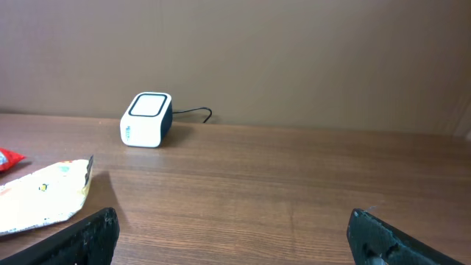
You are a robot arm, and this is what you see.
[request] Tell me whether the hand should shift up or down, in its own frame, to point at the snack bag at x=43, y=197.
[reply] down
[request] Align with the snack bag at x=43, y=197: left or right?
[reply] left
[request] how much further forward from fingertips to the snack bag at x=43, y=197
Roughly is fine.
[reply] 7in
